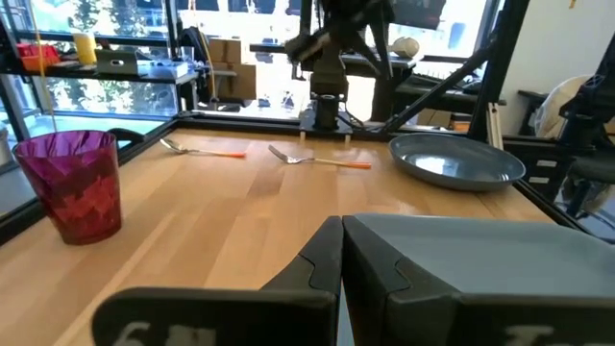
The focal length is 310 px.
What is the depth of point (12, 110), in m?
2.577
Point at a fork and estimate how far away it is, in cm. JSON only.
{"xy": [291, 160], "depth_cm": 62.8}
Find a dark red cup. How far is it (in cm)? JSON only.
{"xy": [67, 160], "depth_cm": 31.7}
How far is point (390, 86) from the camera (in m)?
1.153
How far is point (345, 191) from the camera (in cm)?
52.5
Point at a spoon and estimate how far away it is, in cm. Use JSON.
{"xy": [169, 143], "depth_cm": 65.0}
